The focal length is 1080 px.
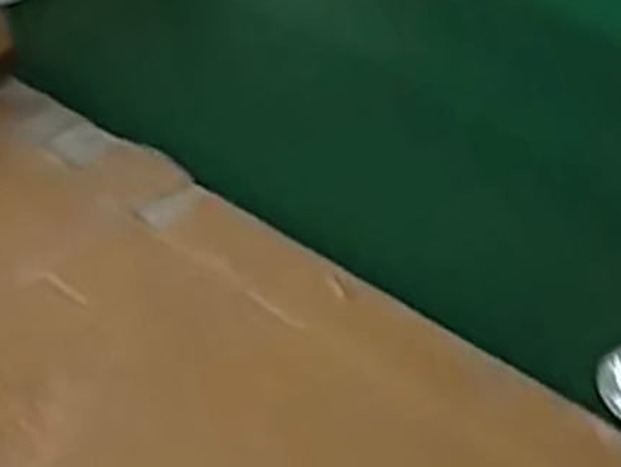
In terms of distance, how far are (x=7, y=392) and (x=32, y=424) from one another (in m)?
0.024

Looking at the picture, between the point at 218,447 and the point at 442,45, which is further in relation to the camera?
the point at 442,45

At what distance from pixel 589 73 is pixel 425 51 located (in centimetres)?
15.2

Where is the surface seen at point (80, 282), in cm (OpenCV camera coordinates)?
(-12.3, 2.6, 59.0)

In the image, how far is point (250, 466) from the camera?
54.8cm

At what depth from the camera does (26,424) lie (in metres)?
0.535

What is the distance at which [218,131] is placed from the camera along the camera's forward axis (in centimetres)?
97.4

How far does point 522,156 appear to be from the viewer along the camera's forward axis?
3.247 feet

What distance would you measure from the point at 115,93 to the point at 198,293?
40.6 cm

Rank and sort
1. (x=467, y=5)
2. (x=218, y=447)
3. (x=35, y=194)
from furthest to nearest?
(x=467, y=5) → (x=35, y=194) → (x=218, y=447)

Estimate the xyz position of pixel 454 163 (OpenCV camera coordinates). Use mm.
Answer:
(134, -65, 993)

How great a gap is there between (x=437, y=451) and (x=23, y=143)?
1.002ft

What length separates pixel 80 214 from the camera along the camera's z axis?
2.029 feet

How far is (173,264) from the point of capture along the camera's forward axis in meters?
0.598

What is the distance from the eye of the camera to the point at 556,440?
21.46 inches

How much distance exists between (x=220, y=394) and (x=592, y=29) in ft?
1.781

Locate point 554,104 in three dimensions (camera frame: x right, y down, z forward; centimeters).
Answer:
(22.3, -11.8, 96.9)

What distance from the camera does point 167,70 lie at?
93.7 cm

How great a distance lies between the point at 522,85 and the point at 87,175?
470 mm

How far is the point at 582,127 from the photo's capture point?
977mm

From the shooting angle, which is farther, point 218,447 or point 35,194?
point 35,194

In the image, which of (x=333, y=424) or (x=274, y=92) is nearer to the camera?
(x=333, y=424)

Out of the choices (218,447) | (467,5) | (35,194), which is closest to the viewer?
(218,447)
